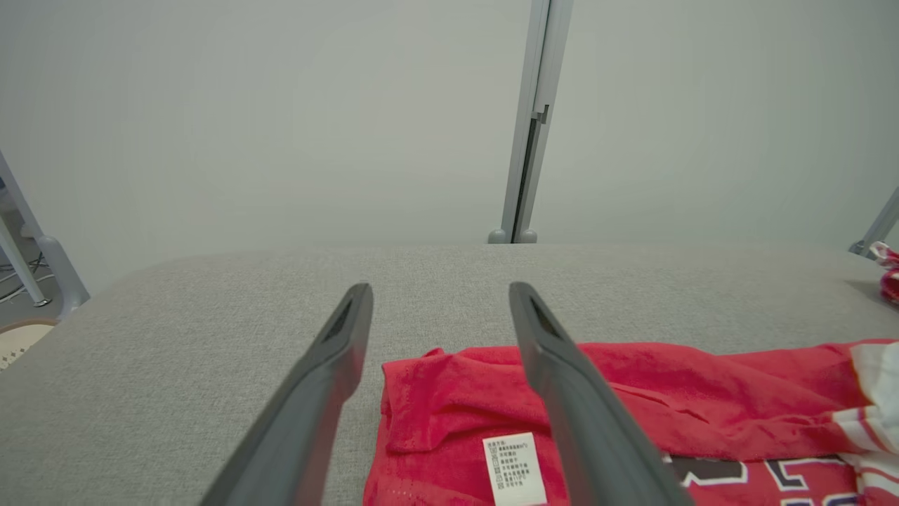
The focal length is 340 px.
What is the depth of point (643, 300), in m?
0.338
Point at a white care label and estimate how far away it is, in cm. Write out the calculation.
Location: (510, 450)
Edge pixels: (490, 476), (538, 466)
Size in the image = sqrt((538 - 490)^2 + (476 - 466)^2) = 49 px
Real size ≈ 2.5 cm
Distance from the camera = focal length * real size / size in the image = 340 * 2.5 / 49 = 17.3 cm
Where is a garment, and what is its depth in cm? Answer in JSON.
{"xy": [750, 408], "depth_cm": 21.4}
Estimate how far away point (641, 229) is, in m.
0.828
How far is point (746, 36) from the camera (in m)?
0.627
